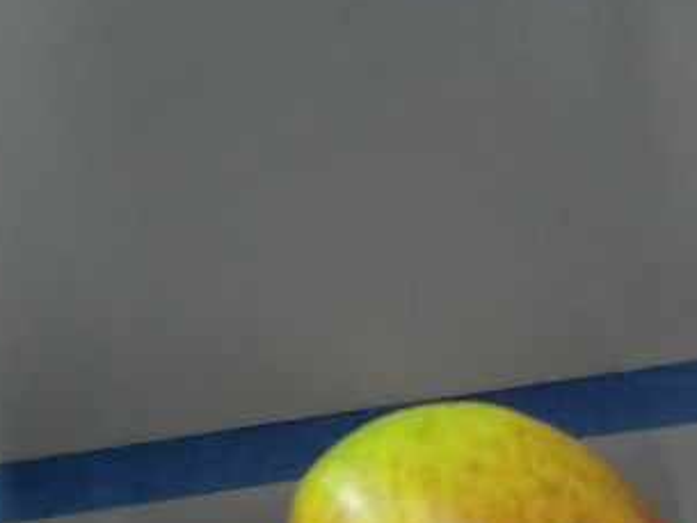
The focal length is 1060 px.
The surface at column 593, row 471 is how far from the camera in centimeters?
=> 13.1
How far is the surface at column 12, row 12 from where the picture was taken in centimeters?
=> 16.4
How far are the surface at column 236, row 327 and the surface at column 460, row 469 from each other in centimeters?
=> 5.1
Which lies at a shorter distance from the camera: the surface at column 460, row 469 or the surface at column 565, row 154?
=> surface at column 460, row 469
In three-dimensional space, how far apart are the surface at column 593, row 471 and the surface at column 177, row 361 in centimeters?
=> 6.6
distance from camera to the surface at column 302, row 186 in centimeters?
=> 16.2
Calculate the distance from the surface at column 12, row 12 to the surface at column 302, row 186. Measure in centimeters.
=> 4.8
Tell me the distance from the viewpoint to the surface at column 177, row 361. Measure in centimeters.
=> 16.4
